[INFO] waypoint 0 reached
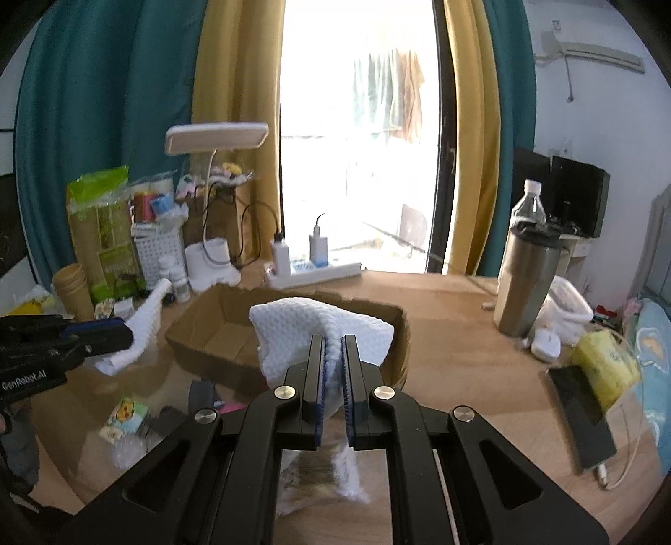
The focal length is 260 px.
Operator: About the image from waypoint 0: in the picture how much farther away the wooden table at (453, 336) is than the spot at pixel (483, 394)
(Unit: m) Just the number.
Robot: 0.10
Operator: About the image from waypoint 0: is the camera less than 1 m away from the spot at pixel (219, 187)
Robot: yep
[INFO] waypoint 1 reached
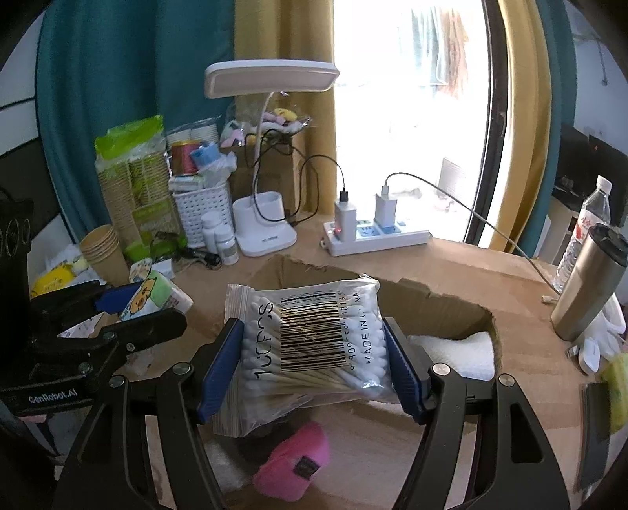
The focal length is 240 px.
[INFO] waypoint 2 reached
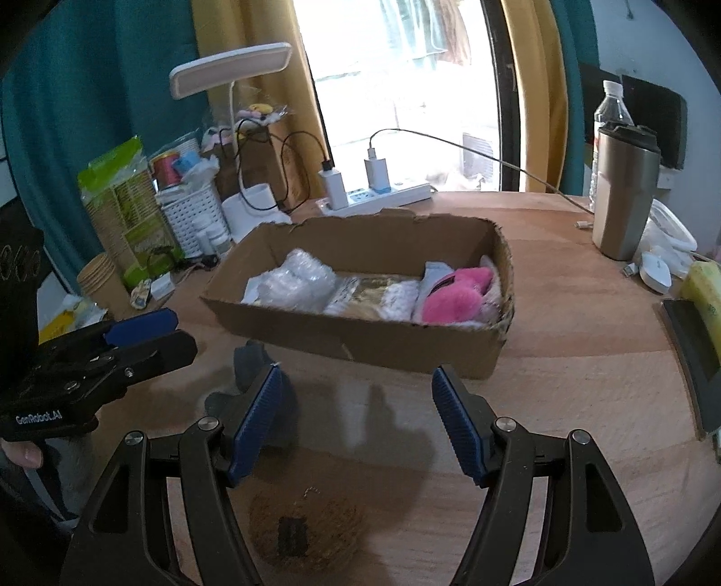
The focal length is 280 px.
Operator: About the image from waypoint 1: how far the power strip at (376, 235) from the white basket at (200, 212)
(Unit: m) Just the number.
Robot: 0.31
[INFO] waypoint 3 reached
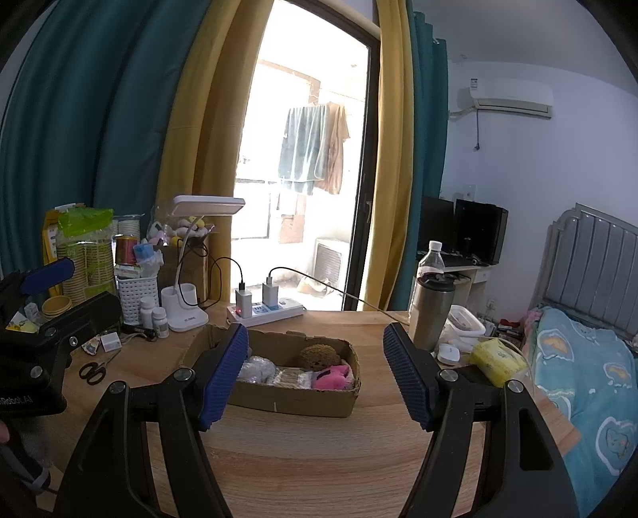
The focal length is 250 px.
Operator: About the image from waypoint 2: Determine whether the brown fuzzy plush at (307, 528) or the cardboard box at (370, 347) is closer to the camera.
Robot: brown fuzzy plush
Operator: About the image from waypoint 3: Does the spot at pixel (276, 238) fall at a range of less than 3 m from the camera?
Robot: yep
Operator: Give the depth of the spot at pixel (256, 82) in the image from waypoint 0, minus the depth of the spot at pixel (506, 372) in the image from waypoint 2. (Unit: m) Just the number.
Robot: 0.30
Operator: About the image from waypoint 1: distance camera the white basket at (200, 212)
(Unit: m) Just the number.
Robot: 0.39
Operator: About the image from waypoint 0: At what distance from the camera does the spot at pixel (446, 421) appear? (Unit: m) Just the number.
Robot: 0.07
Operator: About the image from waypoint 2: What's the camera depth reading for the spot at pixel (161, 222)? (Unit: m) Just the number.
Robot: 0.39
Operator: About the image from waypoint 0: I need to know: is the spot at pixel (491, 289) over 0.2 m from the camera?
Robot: yep
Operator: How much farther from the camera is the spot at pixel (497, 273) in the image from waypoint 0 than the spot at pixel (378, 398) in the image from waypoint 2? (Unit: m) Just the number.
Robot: 0.84
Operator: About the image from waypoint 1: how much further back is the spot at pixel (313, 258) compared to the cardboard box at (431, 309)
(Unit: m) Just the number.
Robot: 0.17
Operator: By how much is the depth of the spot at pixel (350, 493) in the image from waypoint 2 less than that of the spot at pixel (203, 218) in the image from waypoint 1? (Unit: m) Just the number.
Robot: 0.23
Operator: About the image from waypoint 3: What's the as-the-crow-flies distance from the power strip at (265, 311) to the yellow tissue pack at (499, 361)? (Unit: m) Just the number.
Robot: 0.53
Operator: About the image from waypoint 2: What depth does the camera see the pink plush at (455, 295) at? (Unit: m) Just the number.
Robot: 0.19
